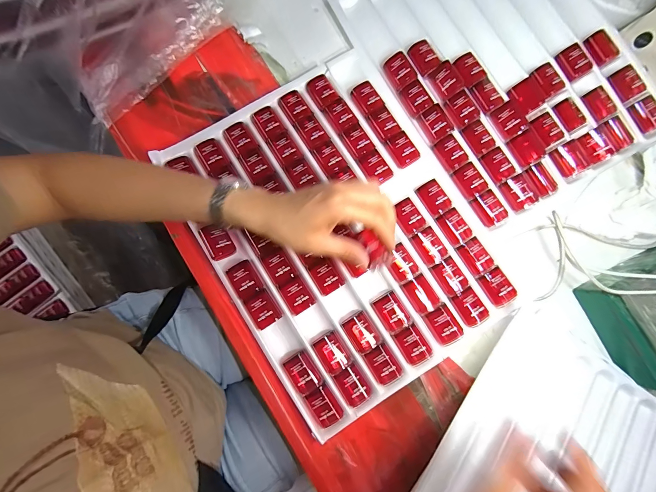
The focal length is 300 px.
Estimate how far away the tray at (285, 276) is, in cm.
36.6
